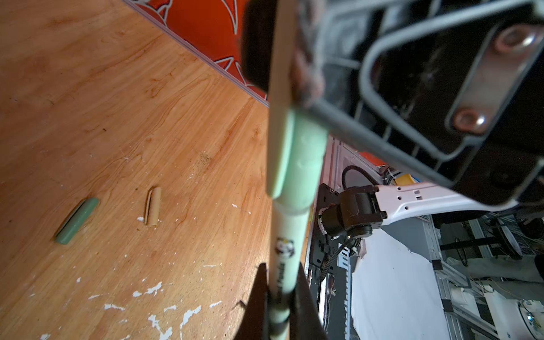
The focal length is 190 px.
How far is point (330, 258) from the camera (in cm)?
42.2
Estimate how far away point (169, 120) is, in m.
0.382
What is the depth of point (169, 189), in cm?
32.8
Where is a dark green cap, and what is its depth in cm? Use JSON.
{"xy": [78, 220], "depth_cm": 24.8}
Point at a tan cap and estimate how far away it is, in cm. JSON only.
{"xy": [153, 206], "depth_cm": 29.8}
